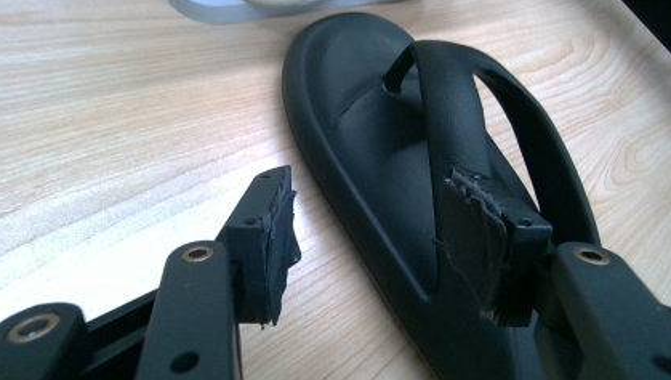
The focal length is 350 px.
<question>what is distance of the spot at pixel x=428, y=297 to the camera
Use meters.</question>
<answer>Its depth is about 0.142 meters.</answer>
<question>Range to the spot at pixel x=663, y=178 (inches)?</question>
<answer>The camera is 12.0 inches from the spot at pixel x=663, y=178.</answer>
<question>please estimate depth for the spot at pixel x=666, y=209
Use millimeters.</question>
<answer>286 millimeters or so.</answer>
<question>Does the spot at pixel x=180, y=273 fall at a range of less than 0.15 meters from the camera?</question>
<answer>Yep</answer>
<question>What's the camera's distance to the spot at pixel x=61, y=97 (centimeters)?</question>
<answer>Looks like 15.0 centimeters.</answer>
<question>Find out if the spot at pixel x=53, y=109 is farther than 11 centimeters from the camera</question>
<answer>Yep</answer>
